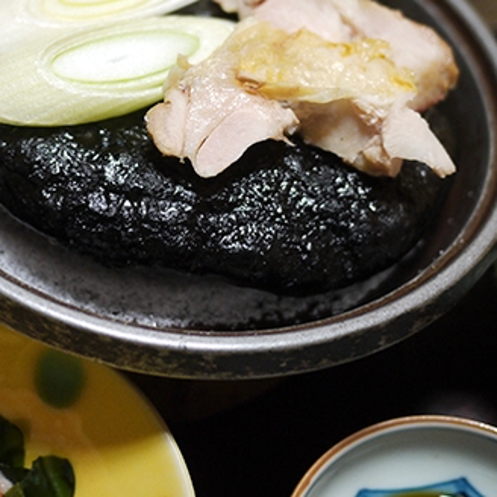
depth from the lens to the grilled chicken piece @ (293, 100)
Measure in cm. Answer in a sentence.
In this image, the depth of the grilled chicken piece @ (293, 100) is roughly 31.1 centimeters.
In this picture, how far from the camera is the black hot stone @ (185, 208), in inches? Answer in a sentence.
The black hot stone @ (185, 208) lies at roughly 12.3 inches from the camera.
